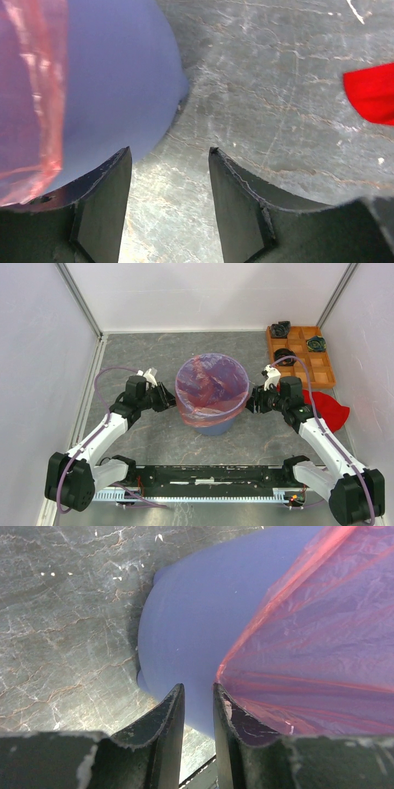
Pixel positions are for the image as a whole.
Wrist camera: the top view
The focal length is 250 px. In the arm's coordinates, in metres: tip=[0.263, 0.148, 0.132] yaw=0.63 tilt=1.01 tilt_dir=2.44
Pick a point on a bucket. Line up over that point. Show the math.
Bucket: pixel (113, 72)
Going straight down, the gripper lands at: (213, 149)
Error right in the image ≈ -0.027 m
Error up in the image ≈ 0.047 m
Image right, in the arm's axes = (cos(yaw), sin(yaw)) = (cos(0.63), sin(0.63)) = (0.808, 0.589)
Image up, in the arm's axes = (-sin(yaw), cos(yaw)) = (-0.589, 0.808)
Move = error right × image right + error up × image up = -0.027 × (0.808, 0.589) + 0.047 × (-0.589, 0.808) = (-0.049, 0.022) m
Target = tip + move = (0.263, 0.148) + (-0.049, 0.022) = (0.214, 0.170) m
Distance to move = √((-0.049)² + 0.022²) = 0.054 m
Lined up before moving (within 0.02 m)? 0.054 ≥ 0.02, so no
